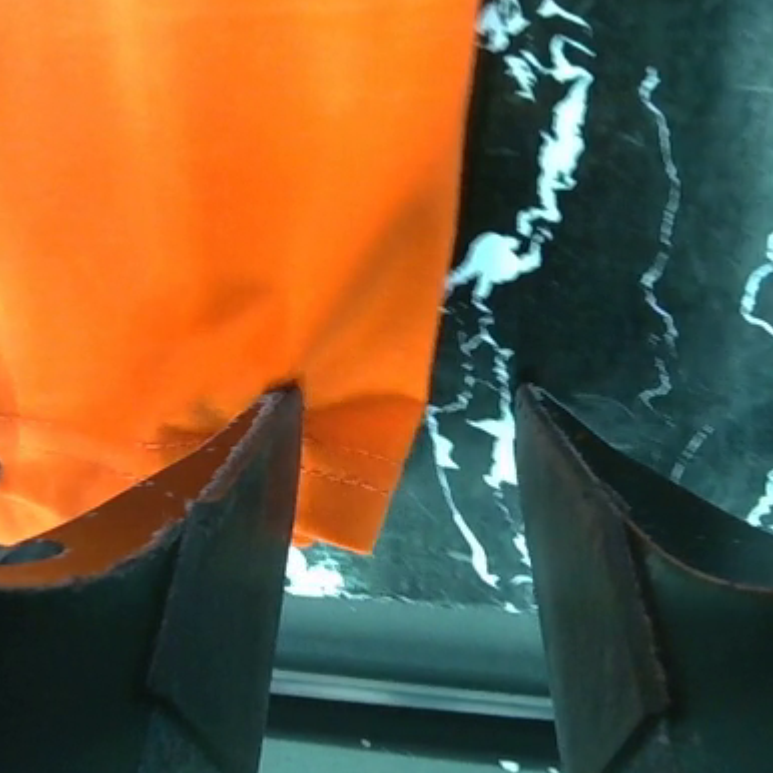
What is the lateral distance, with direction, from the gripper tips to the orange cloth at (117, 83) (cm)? 4.9 cm left.
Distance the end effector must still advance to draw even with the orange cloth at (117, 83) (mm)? Approximately 36 mm.
